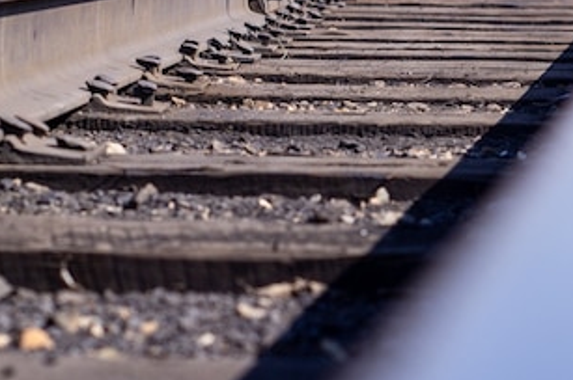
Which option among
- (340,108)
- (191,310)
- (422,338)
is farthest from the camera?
(340,108)

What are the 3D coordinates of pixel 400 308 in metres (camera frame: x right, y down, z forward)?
(0.17, 0.18, 2.30)

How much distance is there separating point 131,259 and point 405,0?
25.6 feet

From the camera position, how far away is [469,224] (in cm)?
276

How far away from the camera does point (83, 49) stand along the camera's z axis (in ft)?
16.1

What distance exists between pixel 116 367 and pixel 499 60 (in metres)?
4.37

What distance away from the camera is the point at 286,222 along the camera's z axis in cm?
290

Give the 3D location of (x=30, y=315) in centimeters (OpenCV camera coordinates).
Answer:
(-39, 19, 232)

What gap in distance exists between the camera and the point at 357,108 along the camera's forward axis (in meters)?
4.77

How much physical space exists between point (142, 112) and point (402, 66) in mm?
1733

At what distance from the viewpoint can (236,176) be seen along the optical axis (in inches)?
129

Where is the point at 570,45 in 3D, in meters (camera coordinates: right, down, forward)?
(1.31, -0.67, 6.84)

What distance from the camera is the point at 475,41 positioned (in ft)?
22.9

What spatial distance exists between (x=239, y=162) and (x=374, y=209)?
1.48 ft

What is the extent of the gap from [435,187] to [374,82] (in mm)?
2263

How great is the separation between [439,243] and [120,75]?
248 centimetres

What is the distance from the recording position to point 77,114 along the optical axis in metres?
4.31

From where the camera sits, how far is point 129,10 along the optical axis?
5.59 m

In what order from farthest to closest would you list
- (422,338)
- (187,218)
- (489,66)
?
(489,66), (187,218), (422,338)

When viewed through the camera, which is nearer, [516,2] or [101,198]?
[101,198]

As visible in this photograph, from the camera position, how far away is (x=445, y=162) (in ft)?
11.5

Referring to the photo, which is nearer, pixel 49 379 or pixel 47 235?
pixel 49 379

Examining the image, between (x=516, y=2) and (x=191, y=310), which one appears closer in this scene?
(x=191, y=310)
